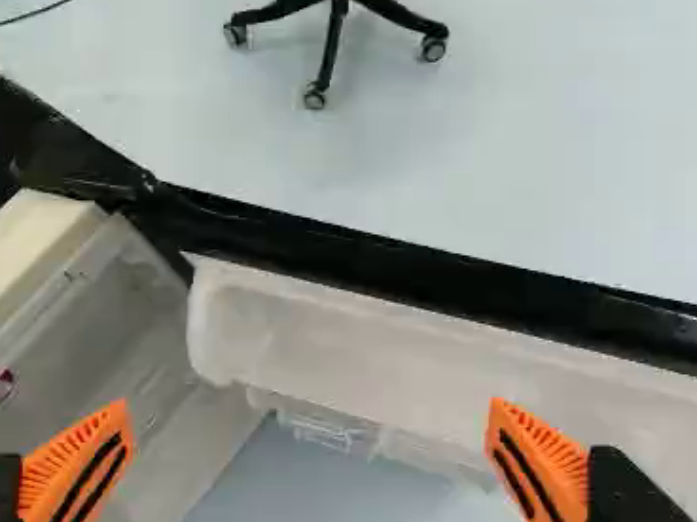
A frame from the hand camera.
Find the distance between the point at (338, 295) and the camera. 27.9 centimetres
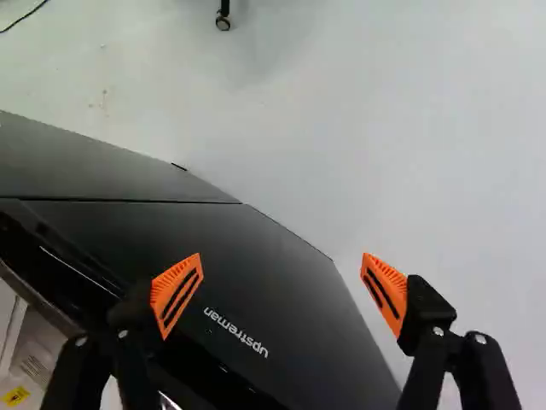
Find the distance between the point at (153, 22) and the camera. 96.9 centimetres
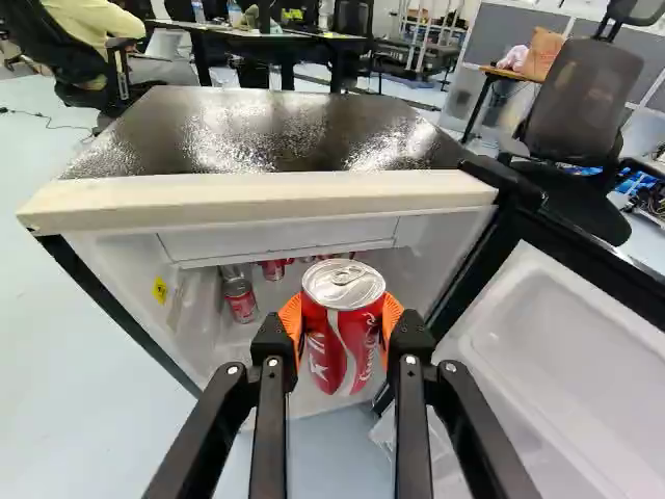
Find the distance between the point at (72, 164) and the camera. 22.0 centimetres
